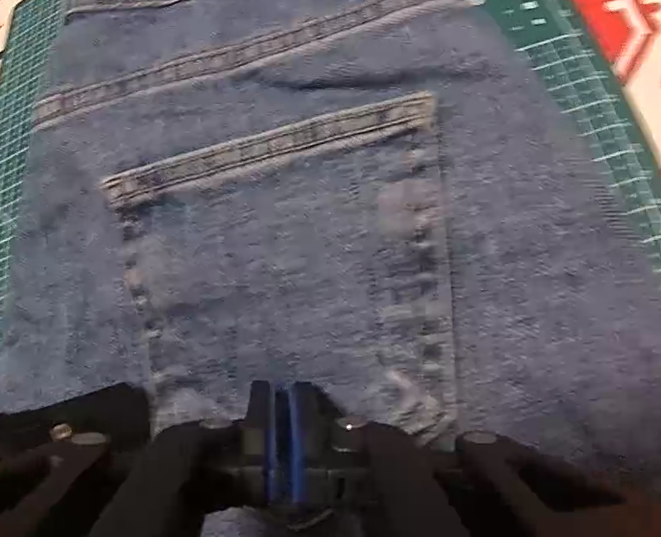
Estimate the real-world distance between the surface at x=421, y=210 and the surface at x=196, y=392. Roughly is fine.

4 inches

the depth at the surface at x=46, y=146? Roughly is fine.

9 inches

How much distance lies between the surface at x=396, y=173 and the surface at x=282, y=126, point to point? Roughly is fine.

2 inches

Which is closest to the camera between the surface at x=5, y=372 and the surface at x=421, y=210?

the surface at x=421, y=210

What is the depth value of the surface at x=282, y=126? Roughly is fine.

8 inches

How much distance separates the camera from the surface at x=196, y=392? Roughly is fine.

7 inches

Compute the norm of the vector from the surface at x=5, y=372 to the surface at x=297, y=57. Roughly is fine.

7 inches

If I'm looking through this camera, how far away is the surface at x=297, y=57? Roughly is fine.

8 inches

